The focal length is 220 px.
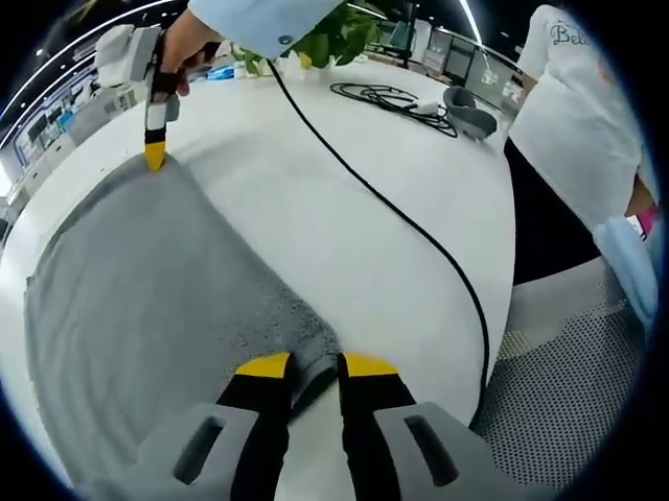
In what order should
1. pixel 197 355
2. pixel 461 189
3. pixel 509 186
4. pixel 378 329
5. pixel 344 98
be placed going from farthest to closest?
1. pixel 344 98
2. pixel 509 186
3. pixel 461 189
4. pixel 378 329
5. pixel 197 355

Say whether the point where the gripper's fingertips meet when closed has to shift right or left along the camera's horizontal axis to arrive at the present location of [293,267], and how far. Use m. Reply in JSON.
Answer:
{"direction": "left", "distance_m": 0.022}

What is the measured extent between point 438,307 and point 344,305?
0.073 metres

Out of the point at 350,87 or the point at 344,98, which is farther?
the point at 350,87

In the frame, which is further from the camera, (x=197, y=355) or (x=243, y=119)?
(x=243, y=119)

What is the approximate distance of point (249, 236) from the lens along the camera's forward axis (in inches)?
6.65

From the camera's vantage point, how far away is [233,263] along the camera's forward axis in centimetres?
14.8

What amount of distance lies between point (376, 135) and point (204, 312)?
0.312 metres

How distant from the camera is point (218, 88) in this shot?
44.5cm

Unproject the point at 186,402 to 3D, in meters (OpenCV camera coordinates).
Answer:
(-0.086, 0.090, 0.092)

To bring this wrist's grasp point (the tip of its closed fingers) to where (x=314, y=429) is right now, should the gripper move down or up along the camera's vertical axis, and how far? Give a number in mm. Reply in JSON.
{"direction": "down", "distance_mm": 51}

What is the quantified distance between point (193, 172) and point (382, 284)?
234 millimetres

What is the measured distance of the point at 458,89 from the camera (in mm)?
371

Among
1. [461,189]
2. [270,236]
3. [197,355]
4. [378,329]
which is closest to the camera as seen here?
[197,355]

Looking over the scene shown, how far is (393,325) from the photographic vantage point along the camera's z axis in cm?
14.1

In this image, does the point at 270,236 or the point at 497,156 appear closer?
the point at 270,236

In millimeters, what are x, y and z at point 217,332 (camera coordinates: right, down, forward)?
(-66, 47, 117)

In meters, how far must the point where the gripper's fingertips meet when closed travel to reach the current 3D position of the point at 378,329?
0.039

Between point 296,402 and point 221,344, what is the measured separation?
5.6 centimetres

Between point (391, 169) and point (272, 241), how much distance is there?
16.4cm

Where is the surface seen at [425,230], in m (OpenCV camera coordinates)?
(0.091, -0.023, 0.192)

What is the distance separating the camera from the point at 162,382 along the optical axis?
0.094m

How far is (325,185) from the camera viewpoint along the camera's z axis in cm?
21.1

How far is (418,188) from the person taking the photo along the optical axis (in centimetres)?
22.7

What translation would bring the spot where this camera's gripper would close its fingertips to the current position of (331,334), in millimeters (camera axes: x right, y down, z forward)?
(5, -3, 3)

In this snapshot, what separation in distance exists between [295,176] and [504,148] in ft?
1.798

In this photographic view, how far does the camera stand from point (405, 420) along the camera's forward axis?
2.15 inches
